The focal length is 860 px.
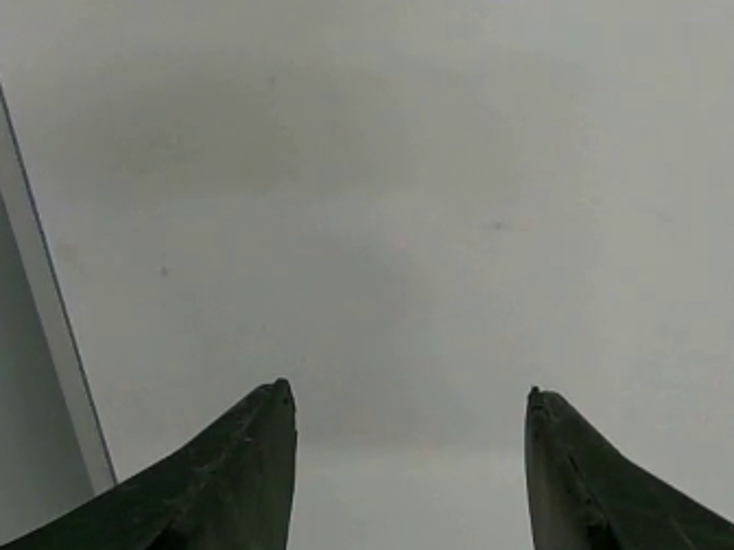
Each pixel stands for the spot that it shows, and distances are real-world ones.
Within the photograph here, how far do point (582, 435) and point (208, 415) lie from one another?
0.522 ft

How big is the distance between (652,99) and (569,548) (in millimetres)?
117

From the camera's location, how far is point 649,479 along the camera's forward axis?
96 millimetres

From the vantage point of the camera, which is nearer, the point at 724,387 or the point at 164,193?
the point at 724,387

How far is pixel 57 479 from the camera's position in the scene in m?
0.369

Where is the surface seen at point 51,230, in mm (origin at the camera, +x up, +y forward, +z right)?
(12, 246, -86)

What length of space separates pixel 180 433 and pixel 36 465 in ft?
0.432

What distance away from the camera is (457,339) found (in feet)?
0.712

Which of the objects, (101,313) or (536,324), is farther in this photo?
(101,313)

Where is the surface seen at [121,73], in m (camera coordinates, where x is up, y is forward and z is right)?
(0.050, 0.220, -0.060)

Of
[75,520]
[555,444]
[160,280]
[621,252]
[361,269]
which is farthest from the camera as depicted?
[160,280]

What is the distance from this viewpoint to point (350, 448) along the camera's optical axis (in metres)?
0.241

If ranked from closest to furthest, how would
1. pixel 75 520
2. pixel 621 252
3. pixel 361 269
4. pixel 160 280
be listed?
pixel 75 520
pixel 621 252
pixel 361 269
pixel 160 280

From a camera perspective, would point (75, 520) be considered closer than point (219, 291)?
Yes

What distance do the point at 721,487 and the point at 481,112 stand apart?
0.368 feet

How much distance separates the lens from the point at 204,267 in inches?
9.21

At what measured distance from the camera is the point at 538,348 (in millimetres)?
211

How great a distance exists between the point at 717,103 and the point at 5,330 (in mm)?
273

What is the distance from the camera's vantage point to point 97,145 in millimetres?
230

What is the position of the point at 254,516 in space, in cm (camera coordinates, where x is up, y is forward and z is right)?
(-3.2, 11.6, -1.5)

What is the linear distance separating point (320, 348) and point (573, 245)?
7.4 centimetres

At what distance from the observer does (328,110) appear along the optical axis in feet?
0.675

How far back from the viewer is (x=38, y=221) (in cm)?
24.7
